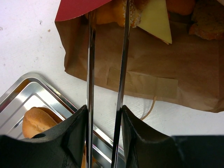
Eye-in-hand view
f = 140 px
Seen from the wrist camera, the pale yellow wedge @ x=155, y=19 is offset from the fingertips by 4 inches right.
To line the gripper up with the brown roll @ x=206, y=19, it needs to move 8 inches right.
The remaining forward travel before the fingers are even with the brown roll @ x=206, y=19 is 8 inches.
Ignoring sideways offset, the pale yellow wedge @ x=155, y=19 is ahead of the fingertips along the gripper's pointing direction by 8 inches.
